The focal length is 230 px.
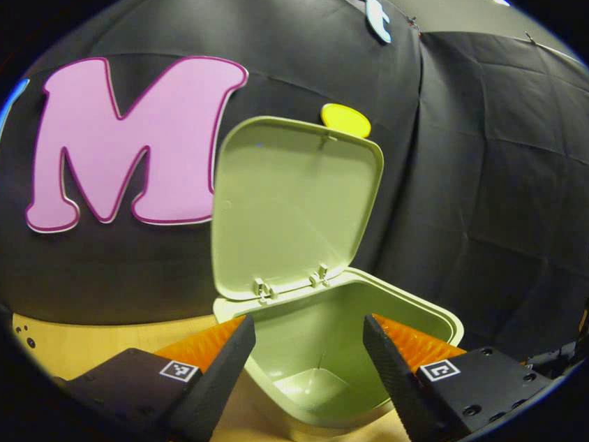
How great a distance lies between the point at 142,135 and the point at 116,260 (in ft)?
0.763

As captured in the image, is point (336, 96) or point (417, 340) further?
point (336, 96)

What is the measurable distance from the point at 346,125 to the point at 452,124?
449mm

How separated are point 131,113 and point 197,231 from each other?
0.806ft

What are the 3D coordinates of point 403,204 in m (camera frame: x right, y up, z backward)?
(0.383, 0.067, -0.717)

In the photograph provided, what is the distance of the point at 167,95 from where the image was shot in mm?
241

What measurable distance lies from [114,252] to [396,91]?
0.812 m

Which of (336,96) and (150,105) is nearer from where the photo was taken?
(150,105)

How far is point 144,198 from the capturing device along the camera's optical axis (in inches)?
11.04

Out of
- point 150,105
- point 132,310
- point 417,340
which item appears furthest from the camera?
point 132,310

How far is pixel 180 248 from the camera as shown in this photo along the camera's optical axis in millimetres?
347

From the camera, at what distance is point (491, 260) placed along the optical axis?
498 millimetres

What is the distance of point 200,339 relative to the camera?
0.347 ft

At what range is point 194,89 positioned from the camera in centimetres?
25.8

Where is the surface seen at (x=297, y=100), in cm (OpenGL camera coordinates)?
(0.3, 25.7, -36.4)

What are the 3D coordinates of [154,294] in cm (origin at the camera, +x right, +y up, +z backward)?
(-27.6, -16.1, -35.4)

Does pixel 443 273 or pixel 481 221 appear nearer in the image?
pixel 481 221

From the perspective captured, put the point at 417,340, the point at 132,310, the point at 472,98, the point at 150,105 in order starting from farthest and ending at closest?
1. the point at 472,98
2. the point at 132,310
3. the point at 150,105
4. the point at 417,340

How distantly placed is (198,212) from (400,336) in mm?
331

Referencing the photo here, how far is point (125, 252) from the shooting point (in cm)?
29.0

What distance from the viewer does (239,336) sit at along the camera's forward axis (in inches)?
4.61

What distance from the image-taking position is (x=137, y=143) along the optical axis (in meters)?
0.244

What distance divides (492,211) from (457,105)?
0.430 metres
